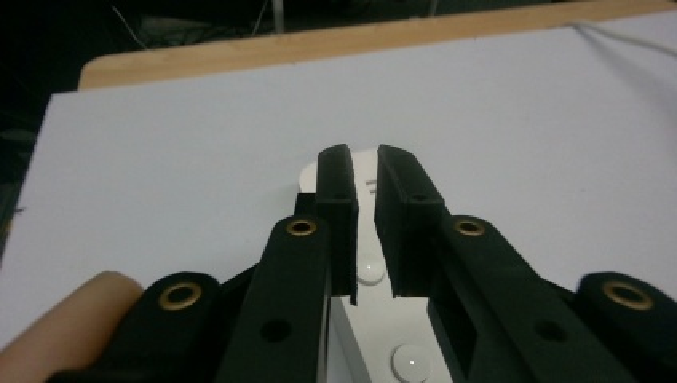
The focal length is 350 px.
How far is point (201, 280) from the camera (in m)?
0.065
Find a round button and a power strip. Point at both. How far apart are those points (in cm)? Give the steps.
Round button: pixel (409, 361), depth ≈ 13.0 cm
Power strip: pixel (388, 340), depth ≈ 13.7 cm
Gap across the image ≈ 0.9 cm
Depth gap = 13.7 - 13.0 = 0.7 cm
Straight-line distance = √(gap across the image² + depth gap²) = √(0.9² + 0.7²) = 1.1 cm
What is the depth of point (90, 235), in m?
0.202
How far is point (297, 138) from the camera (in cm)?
26.7
